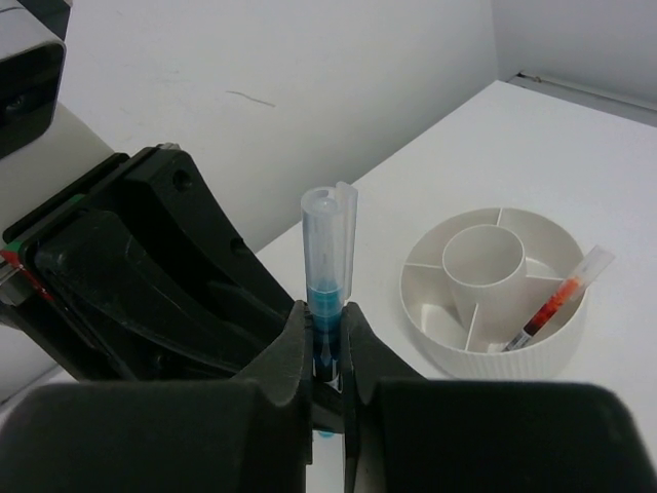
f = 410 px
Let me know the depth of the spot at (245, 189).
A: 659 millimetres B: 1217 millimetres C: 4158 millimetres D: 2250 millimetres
A
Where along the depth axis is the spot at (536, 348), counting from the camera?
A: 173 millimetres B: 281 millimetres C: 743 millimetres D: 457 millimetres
B
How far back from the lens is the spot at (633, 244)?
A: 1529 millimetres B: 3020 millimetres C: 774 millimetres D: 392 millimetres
D
